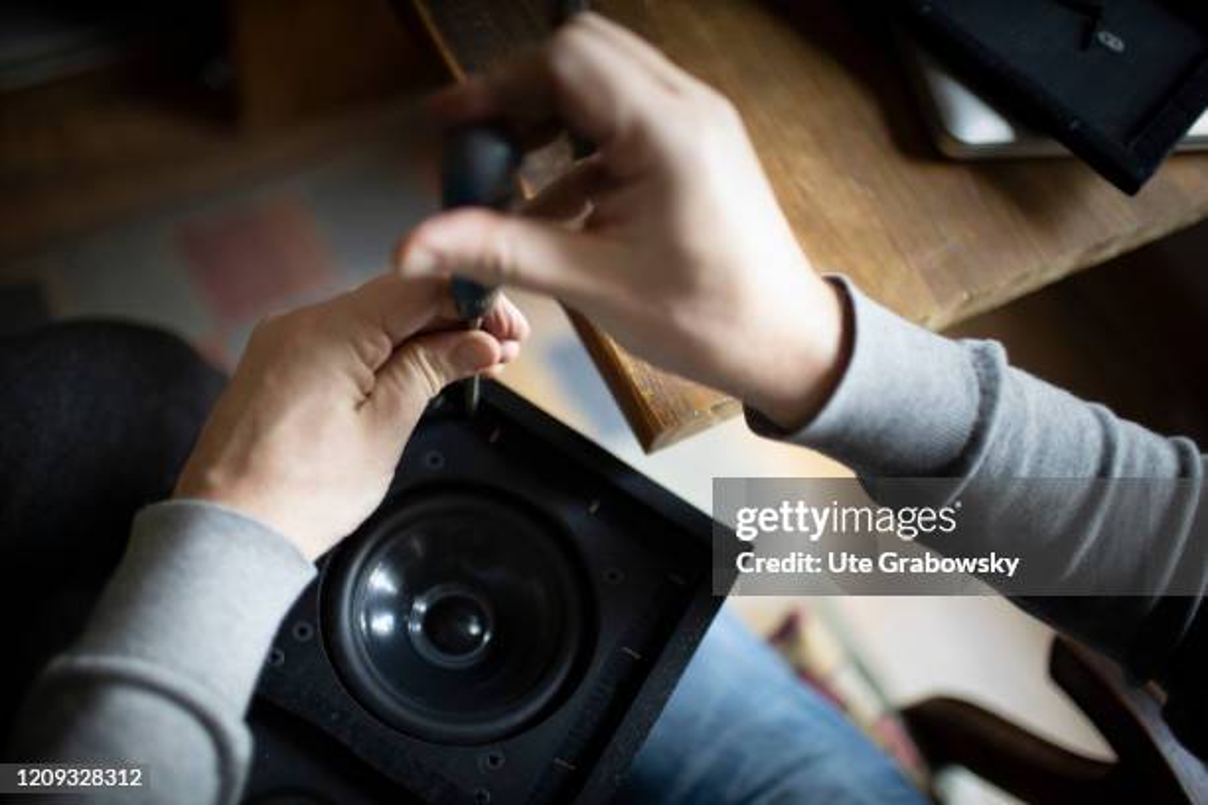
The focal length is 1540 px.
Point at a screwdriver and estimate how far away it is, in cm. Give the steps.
Location: (476, 188)
Edges: (468, 413), (480, 125)
Size in the image = sqrt((480 - 468)^2 + (413 - 125)^2) = 288 px
True size ≈ 14.1 cm
Depth = focal length * true size / size in the image = 1540 * 14.1 / 288 = 75.4 cm
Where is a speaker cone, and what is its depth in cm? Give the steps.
Location: (454, 616)
Edges: (324, 632), (583, 602)
Size in the image = sqrt((583 - 324)^2 + (632 - 602)^2) = 261 px
True size ≈ 16.0 cm
Depth = focal length * true size / size in the image = 1540 * 16.0 / 261 = 94.4 cm
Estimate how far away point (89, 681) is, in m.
0.793
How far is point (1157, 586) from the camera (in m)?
0.944
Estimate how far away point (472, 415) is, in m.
0.960
